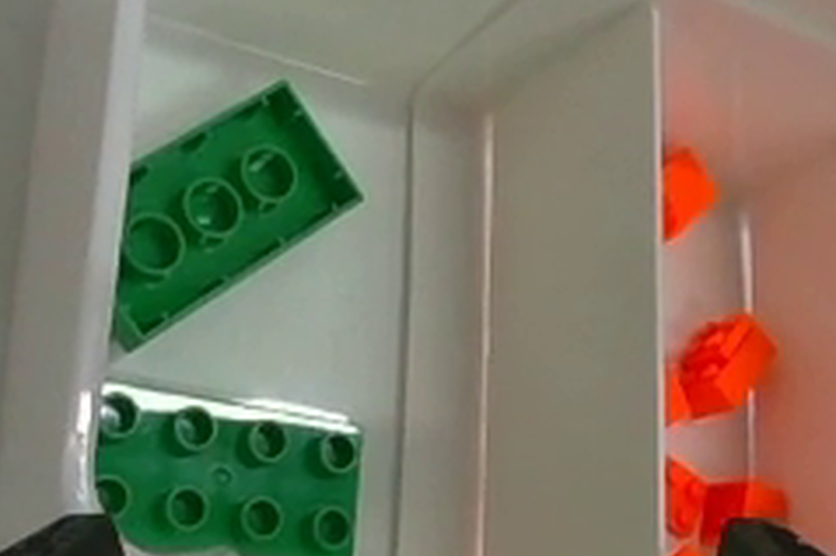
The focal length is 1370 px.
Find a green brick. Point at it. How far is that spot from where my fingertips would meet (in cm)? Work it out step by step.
Where the fingertips would meet: pixel (436, 546), depth ≈ 14.9 cm
Green brick: pixel (246, 183), depth ≈ 28.8 cm
Forward = object depth - fingertip depth = 28.8 - 14.9 = 13.9 cm
Right of the fingertips ≈ -4.5 cm
Down from the fingertips ≈ -6.1 cm
Total distance = √(forward² + right² + down²) = √(13.9² + (-4.5)² + (-6.1)²) = 15.8 cm
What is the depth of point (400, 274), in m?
0.32
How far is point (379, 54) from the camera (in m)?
0.31
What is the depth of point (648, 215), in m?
0.28
